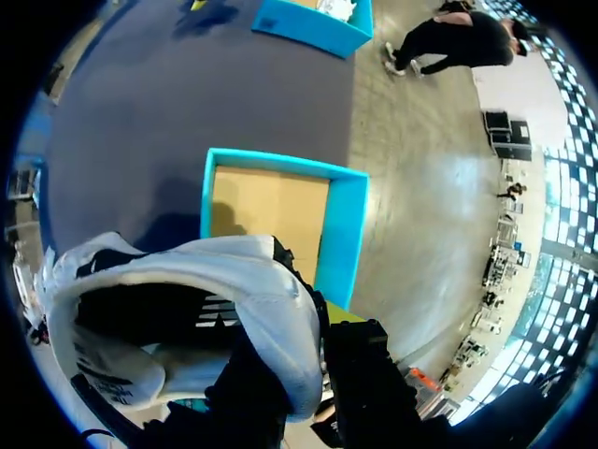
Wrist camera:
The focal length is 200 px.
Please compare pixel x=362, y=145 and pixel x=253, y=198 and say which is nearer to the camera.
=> pixel x=253, y=198
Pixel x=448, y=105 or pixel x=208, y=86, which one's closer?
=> pixel x=208, y=86
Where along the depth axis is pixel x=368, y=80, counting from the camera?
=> ~136.1 centimeters
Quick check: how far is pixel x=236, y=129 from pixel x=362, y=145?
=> ~131.4 centimeters
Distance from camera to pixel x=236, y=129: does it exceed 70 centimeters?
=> no
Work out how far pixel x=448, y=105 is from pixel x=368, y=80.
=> ~177.8 centimeters
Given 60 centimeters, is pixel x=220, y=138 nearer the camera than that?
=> yes
